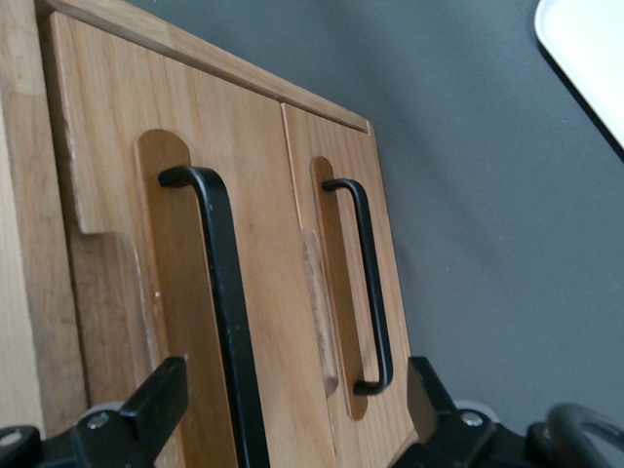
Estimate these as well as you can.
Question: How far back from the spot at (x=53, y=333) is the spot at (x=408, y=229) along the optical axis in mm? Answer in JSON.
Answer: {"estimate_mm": 270}

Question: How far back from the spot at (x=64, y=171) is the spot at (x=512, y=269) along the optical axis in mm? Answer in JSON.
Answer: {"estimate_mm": 206}

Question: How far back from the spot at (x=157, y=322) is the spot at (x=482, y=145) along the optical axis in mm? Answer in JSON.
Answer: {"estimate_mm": 195}

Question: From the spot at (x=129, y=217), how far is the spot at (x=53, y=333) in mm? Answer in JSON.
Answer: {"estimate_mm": 51}

